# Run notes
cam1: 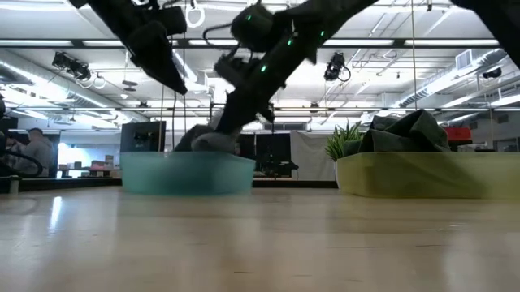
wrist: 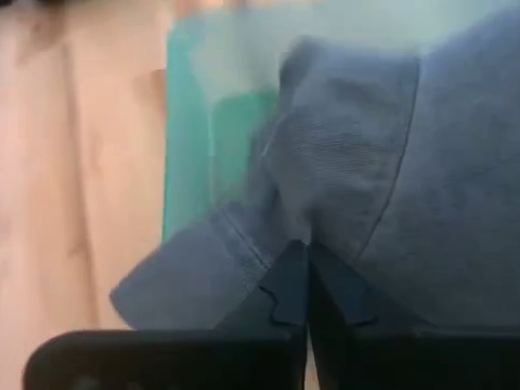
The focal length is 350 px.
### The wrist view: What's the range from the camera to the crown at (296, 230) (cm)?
11.3

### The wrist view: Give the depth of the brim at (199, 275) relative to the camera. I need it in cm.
12.0

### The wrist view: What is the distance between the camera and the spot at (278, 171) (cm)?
11.7

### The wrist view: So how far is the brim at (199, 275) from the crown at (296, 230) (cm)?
3.7

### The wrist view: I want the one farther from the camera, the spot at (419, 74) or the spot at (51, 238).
spot at (51, 238)

